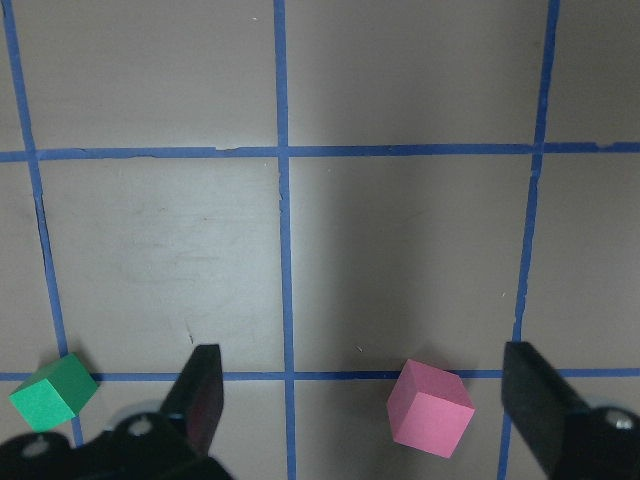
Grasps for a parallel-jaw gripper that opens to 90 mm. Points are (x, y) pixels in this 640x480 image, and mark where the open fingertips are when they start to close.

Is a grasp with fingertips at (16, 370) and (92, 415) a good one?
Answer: Yes

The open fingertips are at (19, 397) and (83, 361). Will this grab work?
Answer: Yes

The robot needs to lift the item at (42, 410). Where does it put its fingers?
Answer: [[30, 358], [77, 421]]

